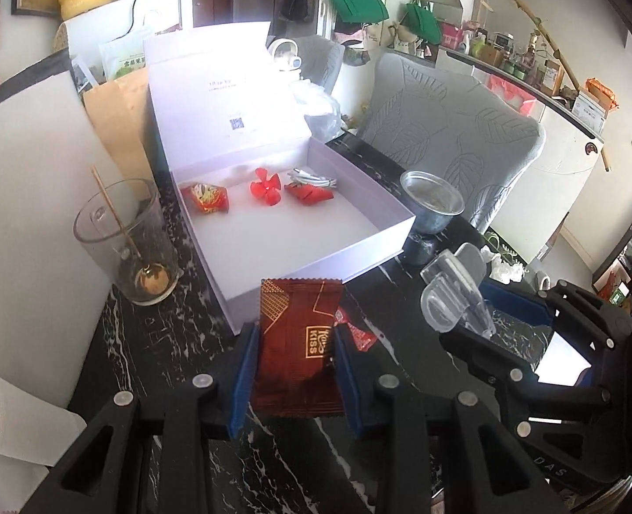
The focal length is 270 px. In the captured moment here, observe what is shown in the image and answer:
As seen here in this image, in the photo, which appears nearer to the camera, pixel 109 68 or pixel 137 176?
pixel 137 176

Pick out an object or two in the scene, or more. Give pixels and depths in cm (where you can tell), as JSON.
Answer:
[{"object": "coiled white cable", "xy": [312, 178]}, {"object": "glass beaker", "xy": [124, 243]}, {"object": "small red wrapper", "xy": [360, 337]}, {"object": "white box", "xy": [376, 247], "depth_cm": 27.8}, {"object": "bench", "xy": [130, 348], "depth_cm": 20.9}, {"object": "red-and-gold packet", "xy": [207, 197], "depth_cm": 32.3}]

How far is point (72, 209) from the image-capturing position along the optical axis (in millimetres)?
192

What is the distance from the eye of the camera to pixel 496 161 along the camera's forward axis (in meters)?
0.43

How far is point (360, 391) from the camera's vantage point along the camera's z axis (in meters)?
0.08

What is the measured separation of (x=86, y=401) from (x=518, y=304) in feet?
1.20

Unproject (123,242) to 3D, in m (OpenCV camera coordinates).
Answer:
(-0.148, -0.012, 0.169)

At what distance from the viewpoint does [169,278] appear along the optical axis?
0.806 feet

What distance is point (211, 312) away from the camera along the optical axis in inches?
9.87

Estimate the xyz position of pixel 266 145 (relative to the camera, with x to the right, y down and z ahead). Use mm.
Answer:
(-71, -164, 367)

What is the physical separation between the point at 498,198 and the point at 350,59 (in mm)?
1993

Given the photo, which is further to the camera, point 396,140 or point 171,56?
point 396,140

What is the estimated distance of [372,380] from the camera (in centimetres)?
8.1

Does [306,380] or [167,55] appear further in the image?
[167,55]

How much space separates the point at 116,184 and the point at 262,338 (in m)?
0.22

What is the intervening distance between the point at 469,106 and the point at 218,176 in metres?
0.54

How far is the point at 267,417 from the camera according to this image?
7.57 inches

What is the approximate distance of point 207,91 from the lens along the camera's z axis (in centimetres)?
33.4
